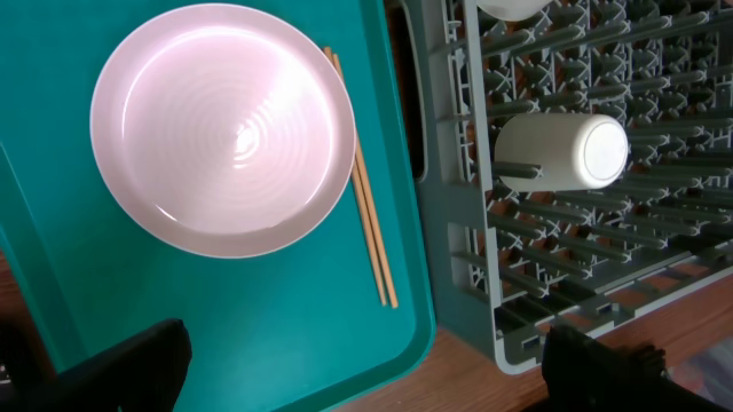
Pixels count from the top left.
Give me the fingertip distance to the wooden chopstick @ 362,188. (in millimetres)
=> roughly 247 mm
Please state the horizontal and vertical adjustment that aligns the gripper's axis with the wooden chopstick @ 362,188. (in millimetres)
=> left: 5 mm and down: 60 mm
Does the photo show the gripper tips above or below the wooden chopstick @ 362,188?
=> below
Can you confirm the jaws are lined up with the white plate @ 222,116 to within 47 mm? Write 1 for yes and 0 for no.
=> 0
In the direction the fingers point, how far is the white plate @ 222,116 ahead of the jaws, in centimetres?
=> roughly 21.7 cm
